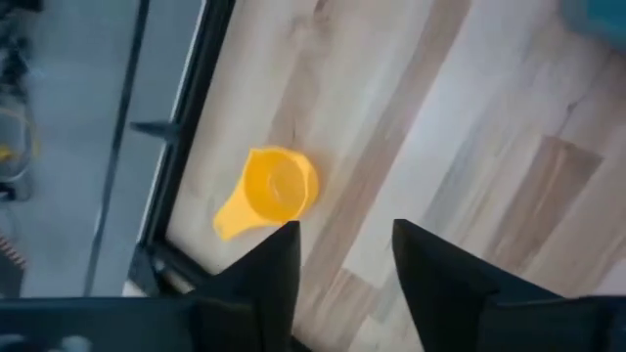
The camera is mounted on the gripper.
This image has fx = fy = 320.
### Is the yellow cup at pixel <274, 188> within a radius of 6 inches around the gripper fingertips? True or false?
False.

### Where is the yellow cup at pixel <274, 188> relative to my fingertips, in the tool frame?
Left by 2.1 inches, down by 2.4 inches, forward by 7.8 inches.

